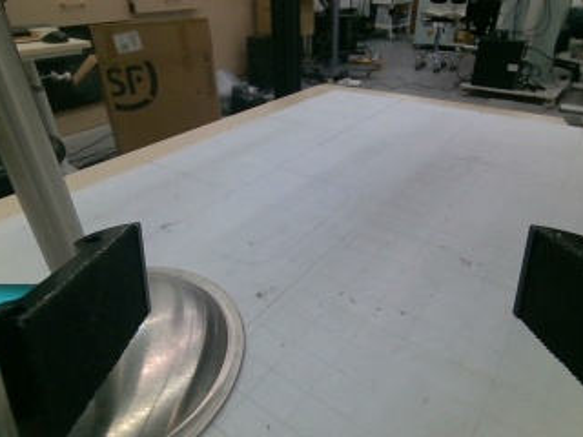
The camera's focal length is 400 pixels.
**the depth at pixel (334,335)? No need to be exact.**
Approx. 23 centimeters

**How far is pixel (10,33) from where the picture was taken? No need to be exact.**
Approx. 14 centimeters

**For pixel (66,279) and pixel (35,106), which is farther from the camera?**
Pixel (35,106)

**How much distance separates the camera from pixel (217,108)? No need to be exact.**
Approx. 202 centimeters

**Estimate the camera's range to pixel (144,102). No need to be exact.**
Approx. 182 centimeters

